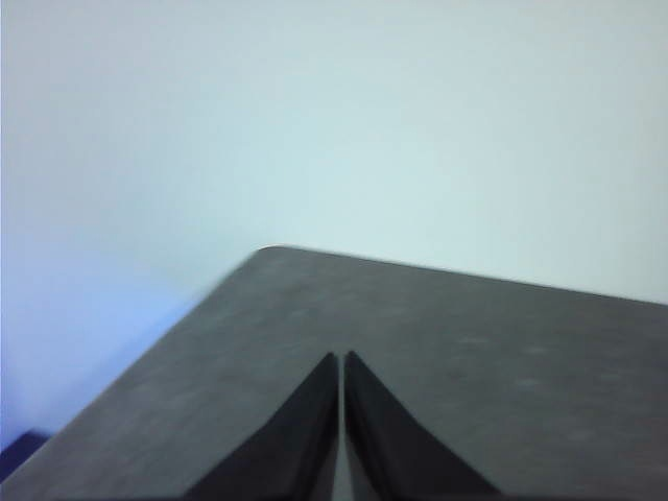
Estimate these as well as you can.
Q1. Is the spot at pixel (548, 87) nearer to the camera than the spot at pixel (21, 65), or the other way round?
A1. the spot at pixel (548, 87)

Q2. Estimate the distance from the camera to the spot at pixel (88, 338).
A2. 39.0in

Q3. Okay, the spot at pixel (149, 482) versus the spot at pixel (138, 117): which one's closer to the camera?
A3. the spot at pixel (149, 482)

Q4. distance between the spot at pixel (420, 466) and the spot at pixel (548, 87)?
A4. 27.8in

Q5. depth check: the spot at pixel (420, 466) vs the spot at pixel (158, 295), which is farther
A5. the spot at pixel (158, 295)

